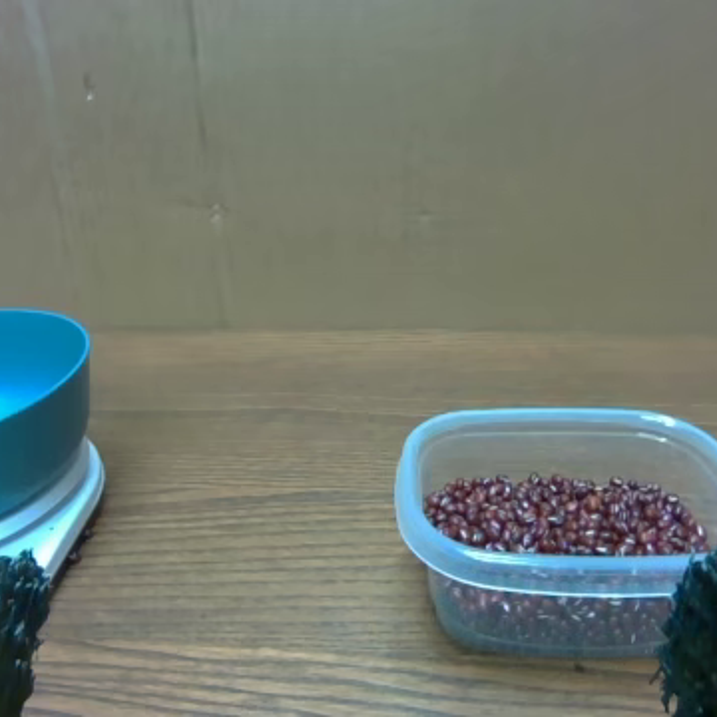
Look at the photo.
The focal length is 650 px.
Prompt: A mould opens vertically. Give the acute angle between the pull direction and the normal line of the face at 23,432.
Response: approx. 78°

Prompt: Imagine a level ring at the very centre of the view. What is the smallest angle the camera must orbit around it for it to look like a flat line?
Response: approx. 26°

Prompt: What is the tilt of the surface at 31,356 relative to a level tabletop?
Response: approx. 75°

